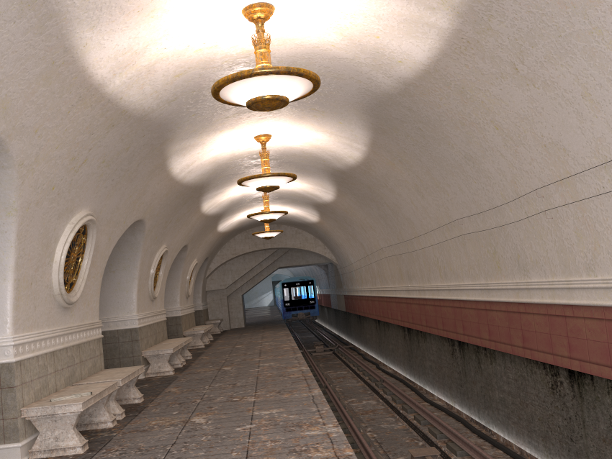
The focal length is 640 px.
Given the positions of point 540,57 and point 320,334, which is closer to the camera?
point 540,57

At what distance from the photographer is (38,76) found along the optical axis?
16.5 feet

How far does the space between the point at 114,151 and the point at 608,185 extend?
531 centimetres

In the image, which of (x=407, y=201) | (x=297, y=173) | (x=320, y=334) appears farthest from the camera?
(x=320, y=334)

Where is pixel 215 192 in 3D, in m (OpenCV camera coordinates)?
(-2.04, -0.83, 14.34)

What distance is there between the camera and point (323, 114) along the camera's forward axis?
30.7 feet

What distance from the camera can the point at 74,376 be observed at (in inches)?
313

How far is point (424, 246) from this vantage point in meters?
11.7

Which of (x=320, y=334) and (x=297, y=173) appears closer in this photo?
(x=297, y=173)

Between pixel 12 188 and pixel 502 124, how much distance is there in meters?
4.76

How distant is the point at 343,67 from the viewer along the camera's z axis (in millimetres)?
7397

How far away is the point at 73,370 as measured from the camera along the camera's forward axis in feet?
26.1

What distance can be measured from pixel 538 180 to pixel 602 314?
147 centimetres

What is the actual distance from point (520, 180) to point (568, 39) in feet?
7.62

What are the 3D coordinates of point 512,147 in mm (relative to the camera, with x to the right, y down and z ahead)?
(2119, -838, 6656)

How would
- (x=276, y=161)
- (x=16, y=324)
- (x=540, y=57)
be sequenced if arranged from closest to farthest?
1. (x=540, y=57)
2. (x=16, y=324)
3. (x=276, y=161)

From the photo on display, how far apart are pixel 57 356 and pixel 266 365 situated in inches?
214

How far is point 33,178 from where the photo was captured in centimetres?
603

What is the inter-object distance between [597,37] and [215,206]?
12329 millimetres

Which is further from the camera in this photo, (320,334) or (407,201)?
(320,334)

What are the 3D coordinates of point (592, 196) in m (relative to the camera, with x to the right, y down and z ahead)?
(2.52, -0.29, 5.70)

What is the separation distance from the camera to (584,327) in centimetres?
630

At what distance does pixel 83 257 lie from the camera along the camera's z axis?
329 inches
